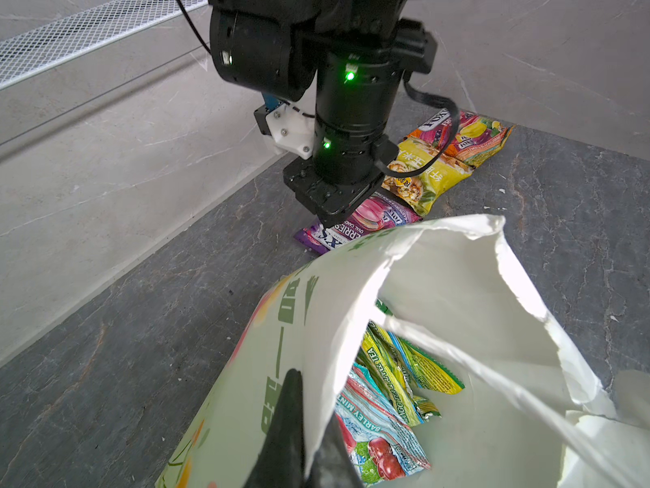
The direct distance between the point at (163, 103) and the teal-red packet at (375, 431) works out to 48.1 centimetres.
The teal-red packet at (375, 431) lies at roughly 23.7 centimetres from the camera.
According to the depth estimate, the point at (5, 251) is 33.9 centimetres from the camera.
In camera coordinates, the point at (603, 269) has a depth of 37.6 centimetres.
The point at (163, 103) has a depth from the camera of 39.6 centimetres.
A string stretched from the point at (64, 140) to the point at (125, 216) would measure 13.2 centimetres.
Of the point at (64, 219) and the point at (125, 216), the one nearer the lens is the point at (64, 219).
